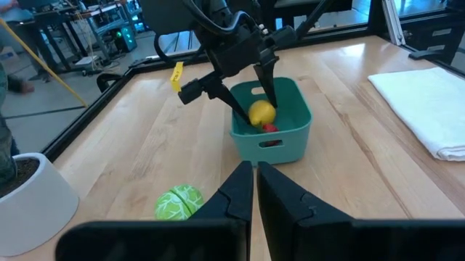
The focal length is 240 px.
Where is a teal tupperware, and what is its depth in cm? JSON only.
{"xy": [285, 145], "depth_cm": 27.6}
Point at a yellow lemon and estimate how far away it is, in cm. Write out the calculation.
Pixel: (262, 112)
Edge pixels: (256, 100), (266, 124)
Size in pixels = √((266 - 256)² + (124 - 100)²) = 26 px
Physical size ≈ 4.0 cm
Distance from the camera = focal length · physical size / size in pixels = 240 · 4.0 / 26 = 36.9 cm
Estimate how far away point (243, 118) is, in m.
0.357
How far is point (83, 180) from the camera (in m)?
0.350
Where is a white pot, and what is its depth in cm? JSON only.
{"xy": [30, 189], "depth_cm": 24.7}
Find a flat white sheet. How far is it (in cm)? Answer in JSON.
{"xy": [429, 101], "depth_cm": 35.2}
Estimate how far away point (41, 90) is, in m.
3.736
